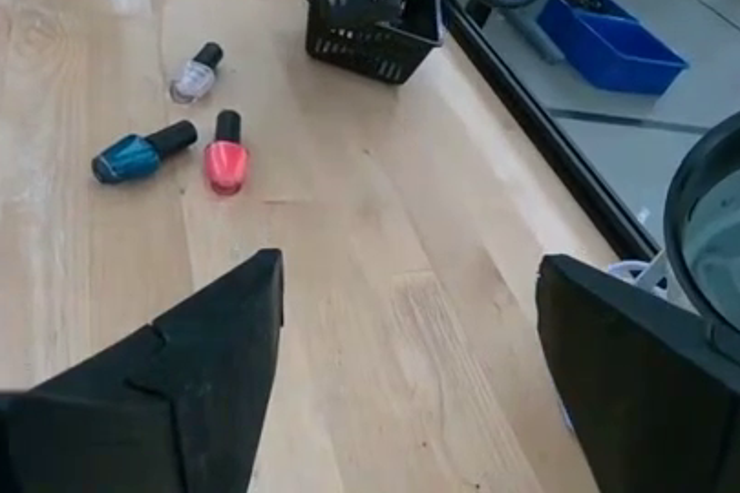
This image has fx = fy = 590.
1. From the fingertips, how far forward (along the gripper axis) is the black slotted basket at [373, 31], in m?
0.366
